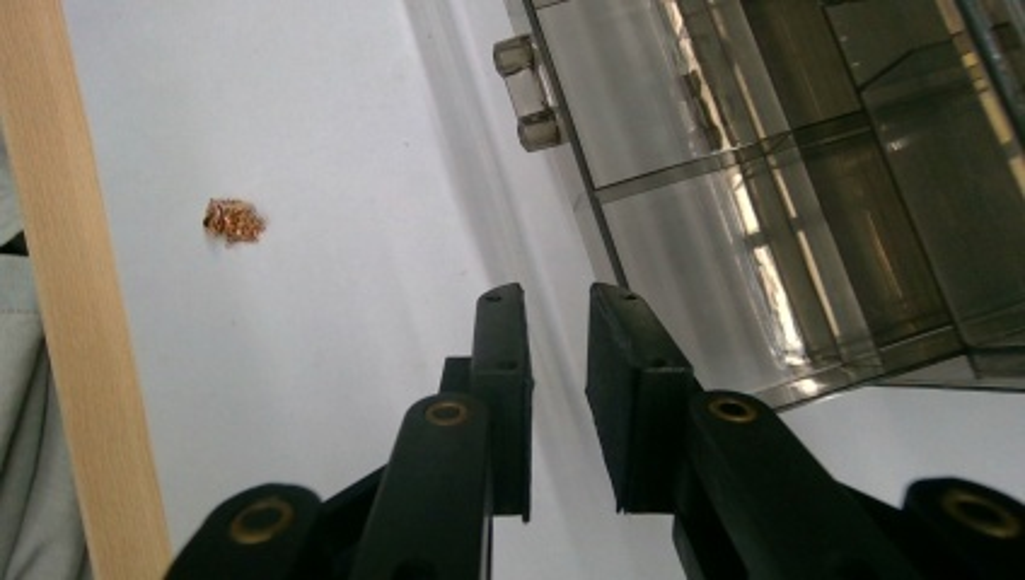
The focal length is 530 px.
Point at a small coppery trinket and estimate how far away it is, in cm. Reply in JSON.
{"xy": [233, 221], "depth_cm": 19.2}
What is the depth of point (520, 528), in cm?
18.5
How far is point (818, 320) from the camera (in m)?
0.17
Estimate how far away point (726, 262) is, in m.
0.20
